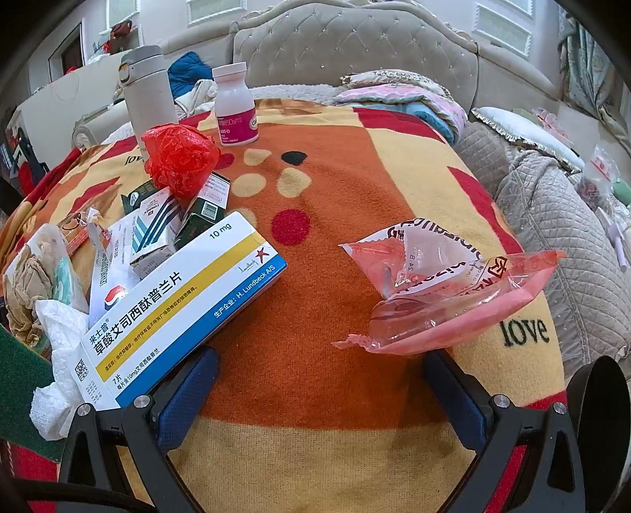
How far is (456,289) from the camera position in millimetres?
82

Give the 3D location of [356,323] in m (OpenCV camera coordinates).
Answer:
(0.019, 0.021, 0.116)

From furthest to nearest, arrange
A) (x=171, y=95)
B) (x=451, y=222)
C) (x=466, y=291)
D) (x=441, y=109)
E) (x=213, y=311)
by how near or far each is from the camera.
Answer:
(x=441, y=109), (x=171, y=95), (x=451, y=222), (x=213, y=311), (x=466, y=291)

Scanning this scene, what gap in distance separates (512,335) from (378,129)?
29.6 cm

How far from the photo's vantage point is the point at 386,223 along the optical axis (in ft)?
0.507

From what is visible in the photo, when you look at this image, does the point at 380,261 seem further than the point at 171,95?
No

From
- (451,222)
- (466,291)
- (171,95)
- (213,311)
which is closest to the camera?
(466,291)

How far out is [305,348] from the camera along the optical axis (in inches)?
4.33

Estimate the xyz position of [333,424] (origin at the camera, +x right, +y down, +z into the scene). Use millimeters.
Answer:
(6, 60, 89)

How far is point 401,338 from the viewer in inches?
3.35

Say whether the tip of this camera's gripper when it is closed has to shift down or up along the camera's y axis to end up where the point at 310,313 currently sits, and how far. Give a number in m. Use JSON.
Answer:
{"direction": "up", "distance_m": 0.020}

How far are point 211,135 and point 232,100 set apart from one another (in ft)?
0.285

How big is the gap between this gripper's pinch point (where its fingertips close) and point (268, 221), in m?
0.090

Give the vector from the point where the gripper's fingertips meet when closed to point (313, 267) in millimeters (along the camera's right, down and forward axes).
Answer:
(-3, -44, 8)

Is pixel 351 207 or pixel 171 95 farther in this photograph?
pixel 171 95

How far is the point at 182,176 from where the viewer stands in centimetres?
13.0

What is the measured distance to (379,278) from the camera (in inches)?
4.32

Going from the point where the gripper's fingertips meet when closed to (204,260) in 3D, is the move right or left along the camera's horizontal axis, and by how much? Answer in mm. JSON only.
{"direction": "left", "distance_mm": 54}

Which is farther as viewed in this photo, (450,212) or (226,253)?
(450,212)

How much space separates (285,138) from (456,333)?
27.0 centimetres

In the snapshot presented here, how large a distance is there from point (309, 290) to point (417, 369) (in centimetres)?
6.8

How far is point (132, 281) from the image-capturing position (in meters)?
0.112

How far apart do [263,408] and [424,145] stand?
1.071 ft

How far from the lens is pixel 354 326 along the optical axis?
0.116m

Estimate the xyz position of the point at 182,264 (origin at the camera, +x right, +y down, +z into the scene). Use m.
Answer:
(-0.063, -0.007, 0.101)

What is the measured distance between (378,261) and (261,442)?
9.6cm

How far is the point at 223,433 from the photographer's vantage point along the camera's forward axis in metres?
0.086
